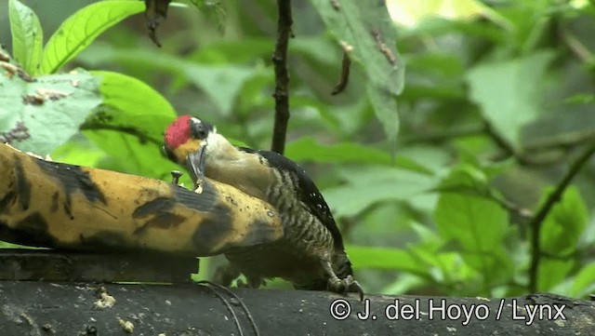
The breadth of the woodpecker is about 6 centimetres.
